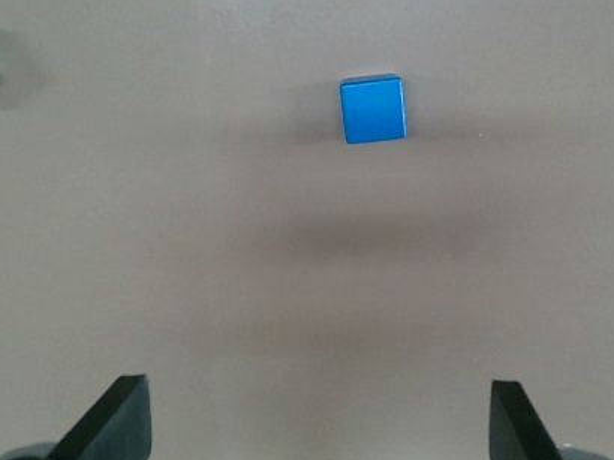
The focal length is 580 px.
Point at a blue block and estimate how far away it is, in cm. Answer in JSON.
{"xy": [375, 110], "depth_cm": 46.9}
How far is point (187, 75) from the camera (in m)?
0.51
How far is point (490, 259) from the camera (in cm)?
55.6
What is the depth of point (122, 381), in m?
0.14
